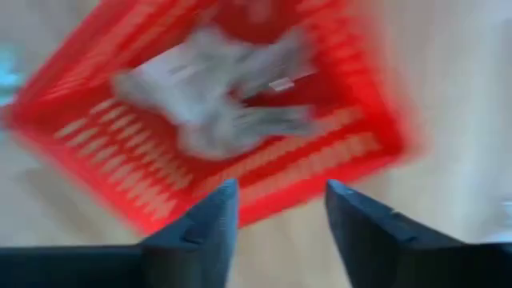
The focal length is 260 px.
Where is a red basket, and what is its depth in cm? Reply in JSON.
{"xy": [106, 139], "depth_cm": 15.6}
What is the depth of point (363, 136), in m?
0.126
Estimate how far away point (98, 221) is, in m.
0.244
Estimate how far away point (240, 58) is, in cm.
14.4
